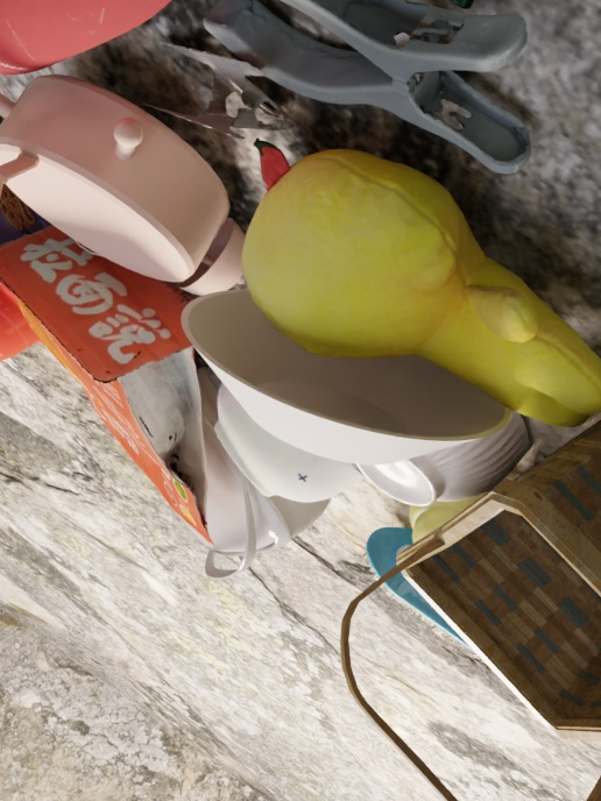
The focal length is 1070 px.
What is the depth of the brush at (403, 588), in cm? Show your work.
Opposite edges: (403, 527), (464, 647)
Actual span across the line of sight ≈ 10.2 cm
Apparent span = √((464 − 403)² + (647 − 527)²) = 135 px
Depth = focal length × actual span / apparent span = 1070 × 10.2 / 135 = 80.8 cm
